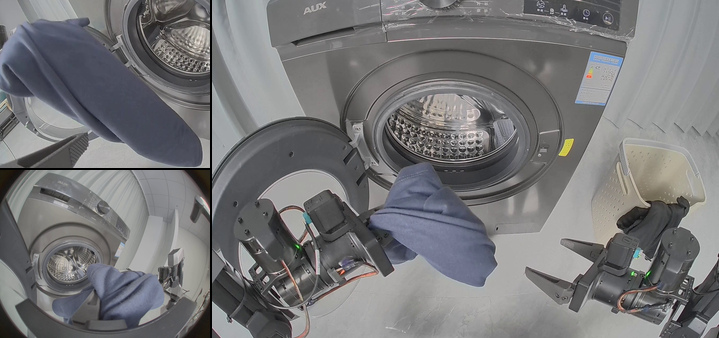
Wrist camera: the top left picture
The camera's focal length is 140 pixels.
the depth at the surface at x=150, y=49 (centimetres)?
47.8cm
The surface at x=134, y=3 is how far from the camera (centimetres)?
30.3cm
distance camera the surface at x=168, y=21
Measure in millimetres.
567mm
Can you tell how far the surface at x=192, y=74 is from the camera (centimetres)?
39.8cm
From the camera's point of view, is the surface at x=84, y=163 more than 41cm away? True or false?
true
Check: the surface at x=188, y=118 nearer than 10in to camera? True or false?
false
